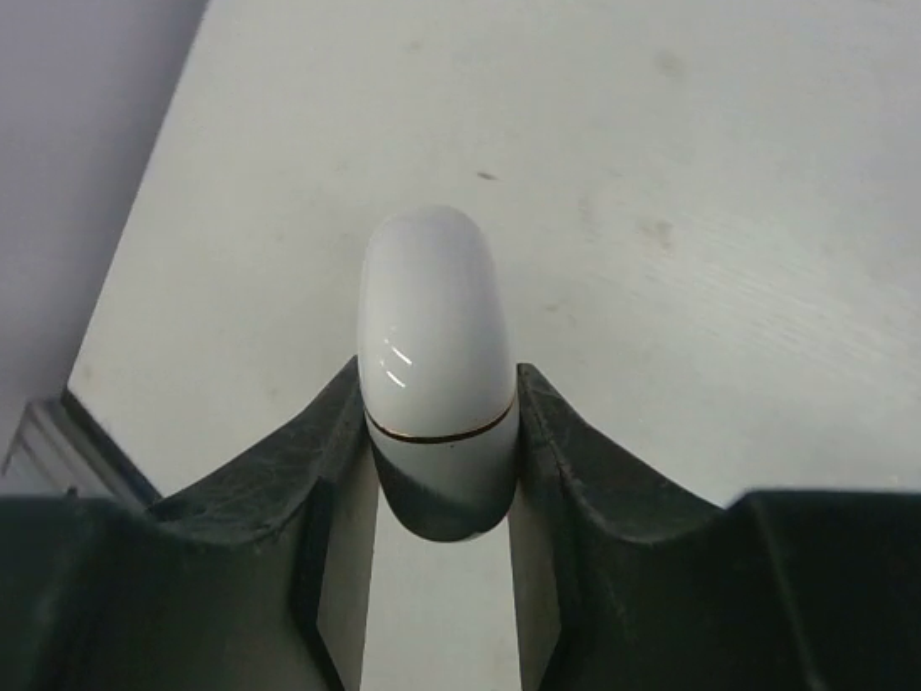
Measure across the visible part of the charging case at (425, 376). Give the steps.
Real size ≈ 2.1 cm
Edges: (360, 390), (512, 360)
Size in the image = √((512 - 360)² + (390 - 360)²) = 155 px
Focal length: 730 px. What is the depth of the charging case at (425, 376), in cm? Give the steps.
Distance = focal length × real size / size in the image = 730 × 2.1 / 155 = 9.9 cm
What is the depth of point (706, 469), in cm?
36.5
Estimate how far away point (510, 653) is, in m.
0.408
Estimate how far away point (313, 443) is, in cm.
9.6
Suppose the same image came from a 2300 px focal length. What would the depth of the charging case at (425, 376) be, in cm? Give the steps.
Distance = focal length × real size / size in the image = 2300 × 2.1 / 155 = 31.2 cm
